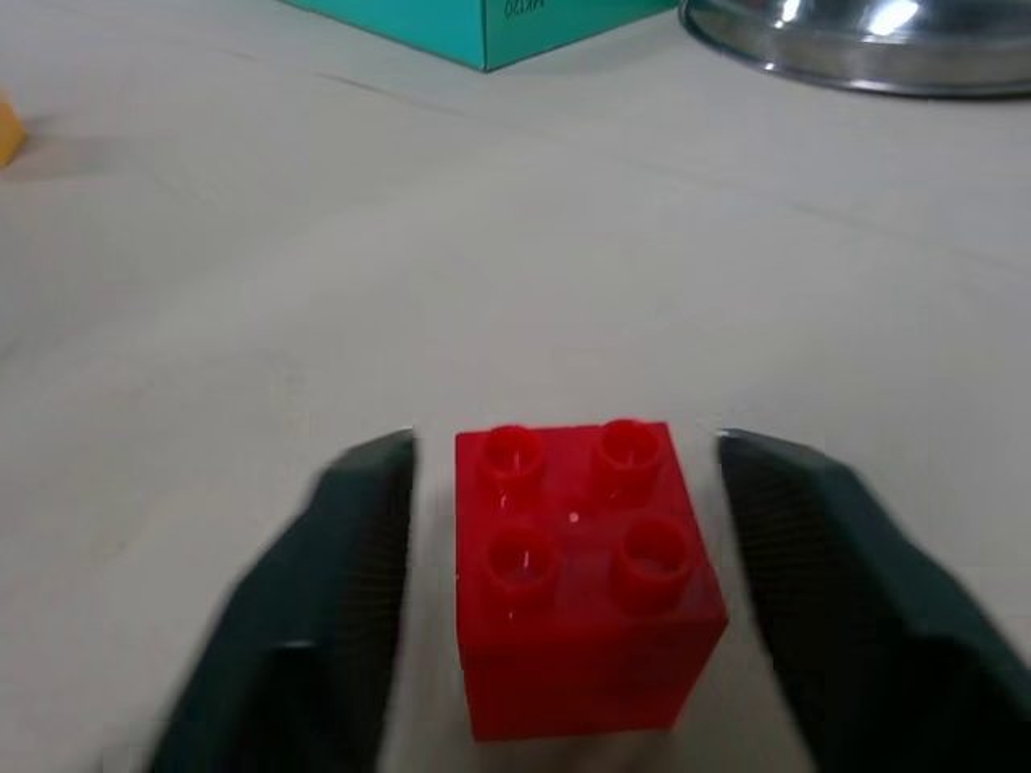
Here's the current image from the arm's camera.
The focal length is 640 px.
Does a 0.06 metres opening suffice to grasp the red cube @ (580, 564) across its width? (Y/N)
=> Y
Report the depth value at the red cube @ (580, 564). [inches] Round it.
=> It's about 3 inches away.
